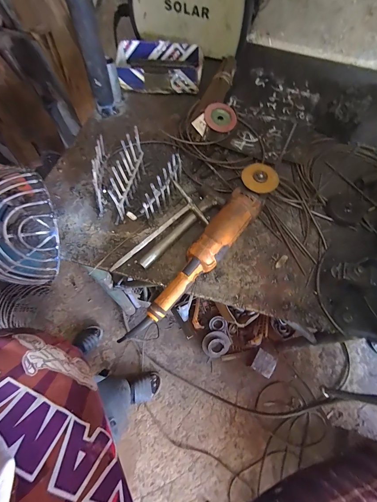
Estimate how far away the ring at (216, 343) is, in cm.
123.9
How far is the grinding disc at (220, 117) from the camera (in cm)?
66.7
